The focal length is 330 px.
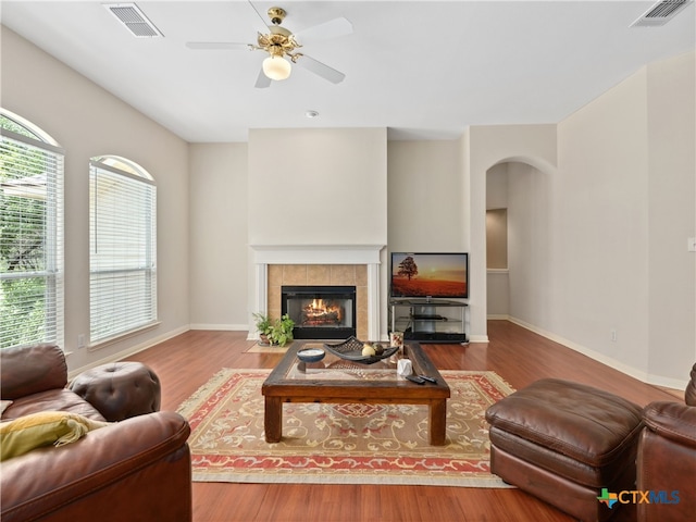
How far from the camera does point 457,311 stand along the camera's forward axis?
482 centimetres

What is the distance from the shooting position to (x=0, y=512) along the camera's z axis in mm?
763

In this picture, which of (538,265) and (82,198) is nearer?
(82,198)

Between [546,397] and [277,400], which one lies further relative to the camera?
[277,400]

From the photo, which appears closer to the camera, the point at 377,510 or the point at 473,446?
the point at 377,510

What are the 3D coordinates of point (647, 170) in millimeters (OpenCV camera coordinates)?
(2878, -872, 3143)

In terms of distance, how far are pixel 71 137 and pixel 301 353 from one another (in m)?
3.05

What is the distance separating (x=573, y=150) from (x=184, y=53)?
4.56 m

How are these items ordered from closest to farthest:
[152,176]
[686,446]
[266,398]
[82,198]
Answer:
[686,446] < [266,398] < [82,198] < [152,176]

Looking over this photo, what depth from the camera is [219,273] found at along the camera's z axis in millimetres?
5293

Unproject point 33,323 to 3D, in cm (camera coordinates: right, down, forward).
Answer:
(-272, 54, 282)

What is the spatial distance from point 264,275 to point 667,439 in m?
4.23

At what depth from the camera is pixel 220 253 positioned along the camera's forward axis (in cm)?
529

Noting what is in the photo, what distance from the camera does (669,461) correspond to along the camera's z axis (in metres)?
1.17

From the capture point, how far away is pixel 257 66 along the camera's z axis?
312 cm

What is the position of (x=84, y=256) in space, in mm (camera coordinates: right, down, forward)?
(-2658, -49, 3297)

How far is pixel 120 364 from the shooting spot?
6.88 ft

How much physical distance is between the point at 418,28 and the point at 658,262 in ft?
10.1

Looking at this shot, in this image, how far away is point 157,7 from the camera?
7.74 feet

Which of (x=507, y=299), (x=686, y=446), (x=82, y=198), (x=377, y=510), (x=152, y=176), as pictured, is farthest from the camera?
(x=507, y=299)

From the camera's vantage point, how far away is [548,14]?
8.00ft

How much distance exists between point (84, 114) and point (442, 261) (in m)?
4.49

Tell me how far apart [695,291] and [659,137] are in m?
1.46
